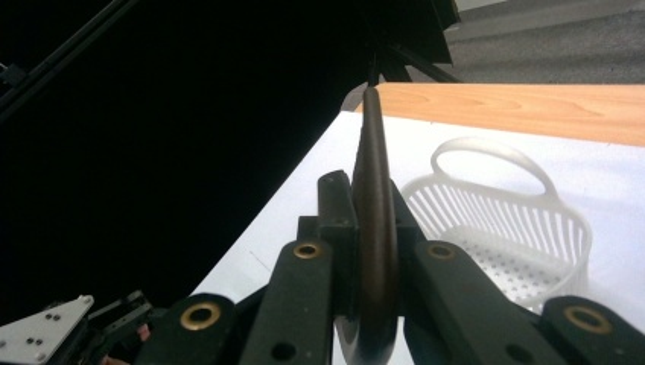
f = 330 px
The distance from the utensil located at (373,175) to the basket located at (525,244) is 0.259 meters.
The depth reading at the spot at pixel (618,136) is 0.327 meters.
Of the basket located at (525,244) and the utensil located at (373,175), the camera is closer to the utensil.
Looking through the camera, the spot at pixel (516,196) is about 0.230 meters away.
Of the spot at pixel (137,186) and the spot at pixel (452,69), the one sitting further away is the spot at pixel (452,69).
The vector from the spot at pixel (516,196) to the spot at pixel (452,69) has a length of 1.474 meters.
